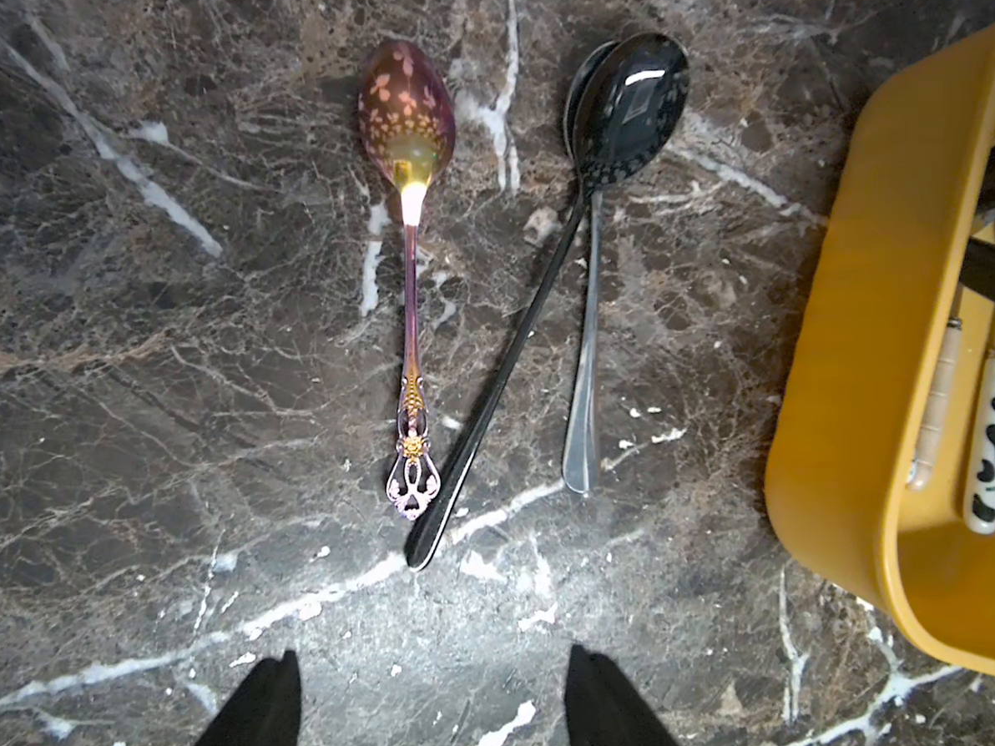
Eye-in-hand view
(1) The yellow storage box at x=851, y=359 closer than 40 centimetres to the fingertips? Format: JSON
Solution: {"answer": true}
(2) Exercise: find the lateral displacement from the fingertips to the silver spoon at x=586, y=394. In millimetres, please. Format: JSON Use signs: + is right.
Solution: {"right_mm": 68}
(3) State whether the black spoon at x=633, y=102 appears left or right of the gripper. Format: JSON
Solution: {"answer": "right"}
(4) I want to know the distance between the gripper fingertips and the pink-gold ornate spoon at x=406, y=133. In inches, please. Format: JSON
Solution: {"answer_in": 6.2}
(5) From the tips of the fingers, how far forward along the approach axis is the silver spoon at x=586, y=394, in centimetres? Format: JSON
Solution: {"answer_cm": 14.0}
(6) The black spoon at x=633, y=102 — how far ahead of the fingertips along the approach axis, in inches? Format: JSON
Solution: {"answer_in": 6.3}
